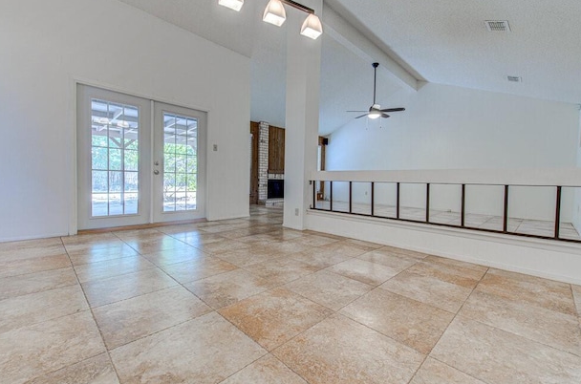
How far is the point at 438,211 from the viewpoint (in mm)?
7150

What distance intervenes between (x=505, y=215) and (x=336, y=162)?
7854mm

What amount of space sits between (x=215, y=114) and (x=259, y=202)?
4177mm

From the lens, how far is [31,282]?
210cm

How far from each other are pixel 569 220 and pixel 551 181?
4.77 metres

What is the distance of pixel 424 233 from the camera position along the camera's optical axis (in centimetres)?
313

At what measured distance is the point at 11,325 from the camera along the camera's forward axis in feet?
4.97

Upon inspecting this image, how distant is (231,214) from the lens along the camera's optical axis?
540 centimetres

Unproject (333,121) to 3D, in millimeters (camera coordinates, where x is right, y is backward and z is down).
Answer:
(1573, -9628, -2538)

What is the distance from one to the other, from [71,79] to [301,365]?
173 inches

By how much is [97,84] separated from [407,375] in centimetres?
472

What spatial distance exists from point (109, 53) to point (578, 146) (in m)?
8.45

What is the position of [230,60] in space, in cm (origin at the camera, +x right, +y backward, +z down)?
(-116, -520, -255)

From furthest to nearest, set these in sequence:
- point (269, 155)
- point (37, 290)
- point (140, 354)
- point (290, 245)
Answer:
point (269, 155) > point (290, 245) > point (37, 290) > point (140, 354)

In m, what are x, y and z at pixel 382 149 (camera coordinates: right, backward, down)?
(3.02, -8.72, -1.40)

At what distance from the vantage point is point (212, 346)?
1.35 metres

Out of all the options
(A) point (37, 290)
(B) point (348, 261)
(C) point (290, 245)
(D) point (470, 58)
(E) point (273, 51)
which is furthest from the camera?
(E) point (273, 51)

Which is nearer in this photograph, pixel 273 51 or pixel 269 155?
pixel 273 51

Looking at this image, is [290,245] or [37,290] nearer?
[37,290]

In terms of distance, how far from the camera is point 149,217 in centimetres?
447

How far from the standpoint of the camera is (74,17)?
3548mm

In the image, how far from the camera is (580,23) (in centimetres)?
266

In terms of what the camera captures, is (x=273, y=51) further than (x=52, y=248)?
Yes
